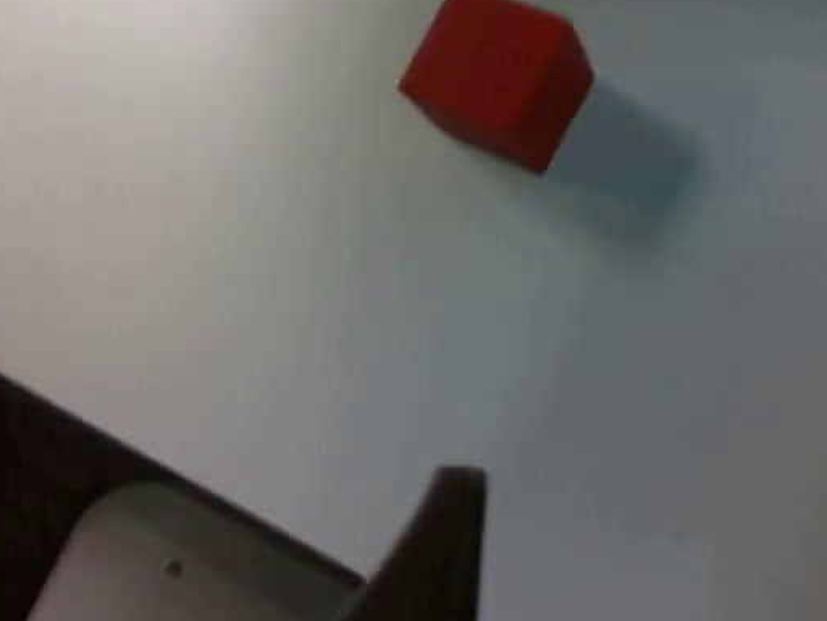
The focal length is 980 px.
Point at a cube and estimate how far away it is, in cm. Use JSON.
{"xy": [501, 73], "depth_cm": 34.1}
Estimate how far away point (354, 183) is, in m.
0.410
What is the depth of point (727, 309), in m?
0.353
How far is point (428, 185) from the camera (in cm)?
40.0
